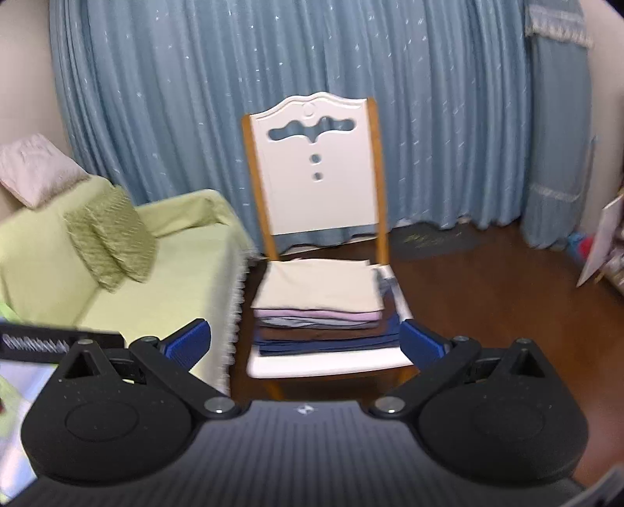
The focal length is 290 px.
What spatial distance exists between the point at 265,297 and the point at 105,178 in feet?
4.514

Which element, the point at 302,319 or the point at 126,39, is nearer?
the point at 302,319

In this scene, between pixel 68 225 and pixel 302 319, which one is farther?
pixel 68 225

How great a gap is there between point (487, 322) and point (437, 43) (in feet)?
4.828

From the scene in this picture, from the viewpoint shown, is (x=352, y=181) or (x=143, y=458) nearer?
(x=143, y=458)

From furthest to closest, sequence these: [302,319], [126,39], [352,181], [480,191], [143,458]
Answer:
[480,191] > [126,39] > [352,181] > [302,319] > [143,458]

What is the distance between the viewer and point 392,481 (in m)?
0.034

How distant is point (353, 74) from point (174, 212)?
3.895 ft

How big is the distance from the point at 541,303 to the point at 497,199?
32.15 inches

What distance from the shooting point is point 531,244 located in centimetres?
146.3

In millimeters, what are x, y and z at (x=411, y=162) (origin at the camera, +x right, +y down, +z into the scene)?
(638, -531, 1587)

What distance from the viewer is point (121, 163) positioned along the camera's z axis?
1.354 metres

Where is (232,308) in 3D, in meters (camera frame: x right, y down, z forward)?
(-0.308, 0.243, 1.154)

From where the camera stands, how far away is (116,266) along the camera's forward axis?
104.5 cm

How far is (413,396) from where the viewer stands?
0.057m

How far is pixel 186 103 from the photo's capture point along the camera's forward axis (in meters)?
1.285

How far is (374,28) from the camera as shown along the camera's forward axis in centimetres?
113.5

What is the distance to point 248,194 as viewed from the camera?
1582mm

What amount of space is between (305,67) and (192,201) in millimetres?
921

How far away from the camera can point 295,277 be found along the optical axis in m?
0.640

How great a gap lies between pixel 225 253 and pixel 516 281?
1.506 m

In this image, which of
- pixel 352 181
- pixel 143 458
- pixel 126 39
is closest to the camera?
pixel 143 458

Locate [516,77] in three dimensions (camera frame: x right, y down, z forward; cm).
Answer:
(129.6, -106.6, 115.3)
